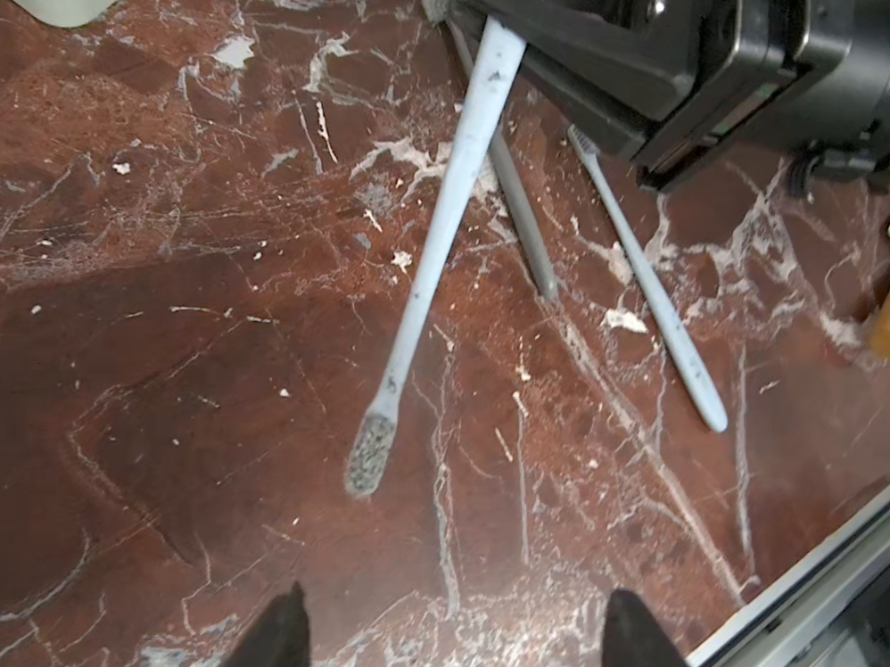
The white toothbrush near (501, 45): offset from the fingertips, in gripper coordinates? Right 0.015 m; up 0.066 m; forward 0.141 m.
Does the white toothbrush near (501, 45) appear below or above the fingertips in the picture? Above.
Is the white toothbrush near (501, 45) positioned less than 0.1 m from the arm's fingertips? No.
